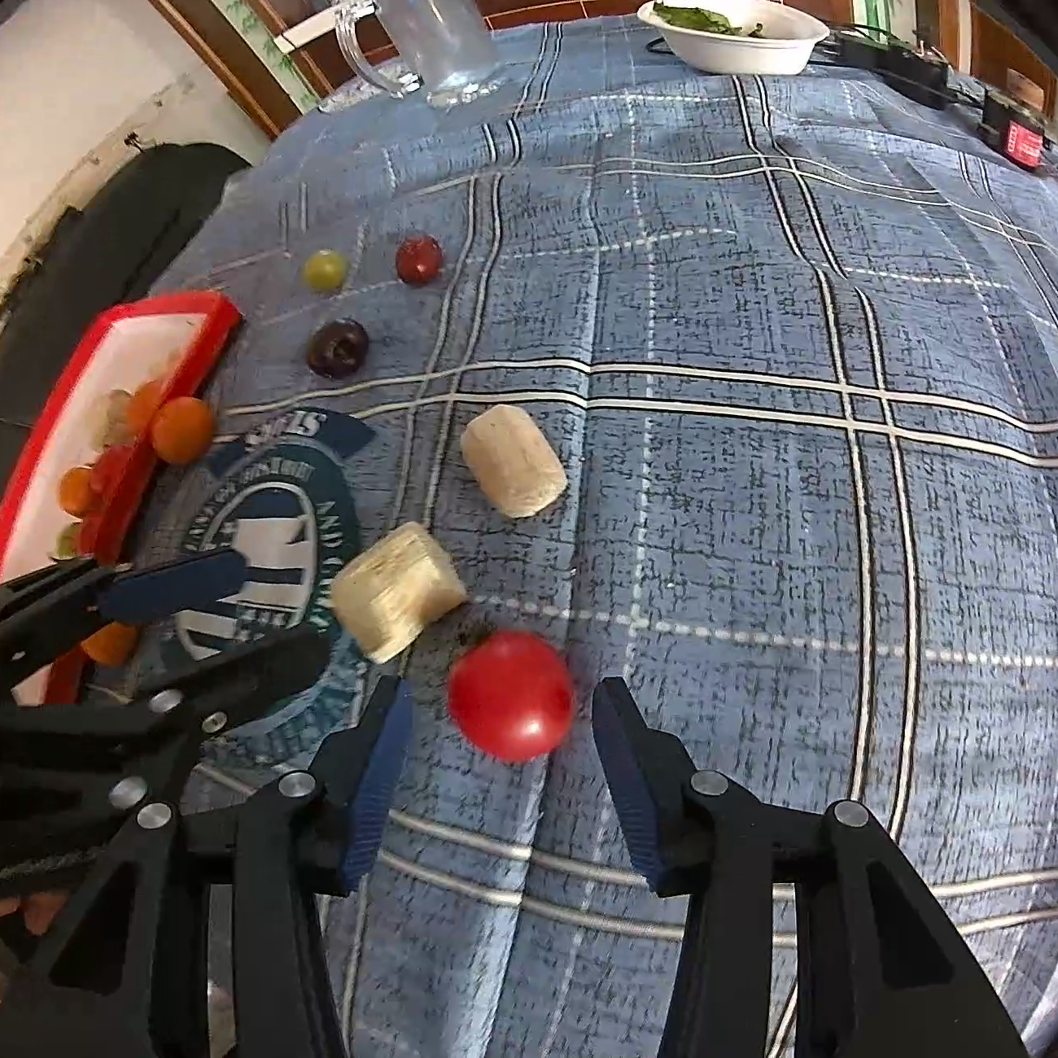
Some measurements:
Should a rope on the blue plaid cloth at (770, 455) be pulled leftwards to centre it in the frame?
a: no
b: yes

b

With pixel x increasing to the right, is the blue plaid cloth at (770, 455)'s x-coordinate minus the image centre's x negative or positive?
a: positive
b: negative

a

